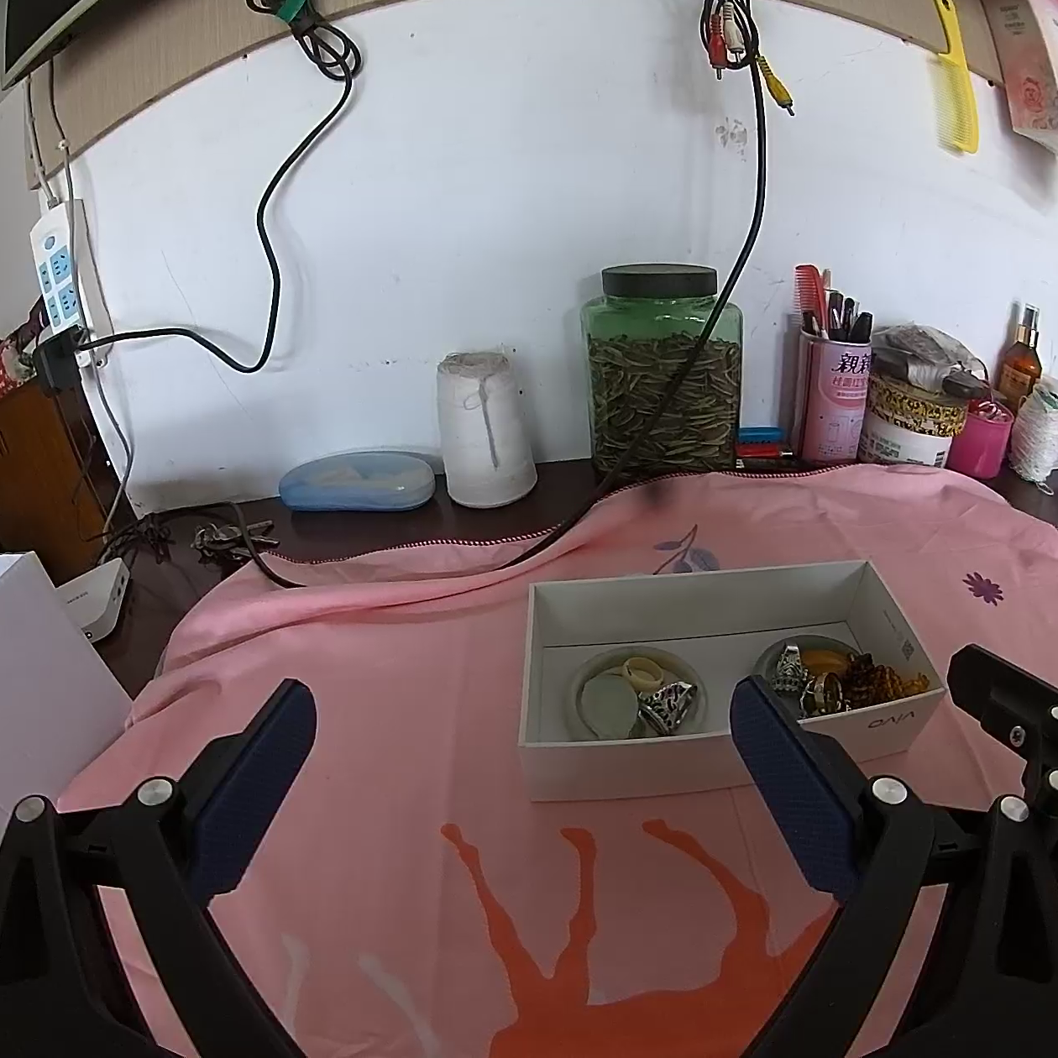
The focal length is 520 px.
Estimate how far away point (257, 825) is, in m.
0.070
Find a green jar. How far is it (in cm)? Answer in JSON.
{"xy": [641, 332], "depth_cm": 32.8}
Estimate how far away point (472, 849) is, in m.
0.185
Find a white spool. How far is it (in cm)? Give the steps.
Pixel: (482, 426)
Edge pixels: (470, 354), (496, 507)
Apparent size = √((496 − 470)² + (507 − 354)²) = 155 px
True size ≈ 12.0 cm
Depth = focal length × true size / apparent size = 520 × 12.0 / 155 = 40.3 cm
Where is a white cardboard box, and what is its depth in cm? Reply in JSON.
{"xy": [715, 620], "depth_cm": 25.7}
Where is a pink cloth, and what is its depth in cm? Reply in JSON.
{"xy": [412, 908], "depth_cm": 16.3}
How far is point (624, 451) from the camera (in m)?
0.382
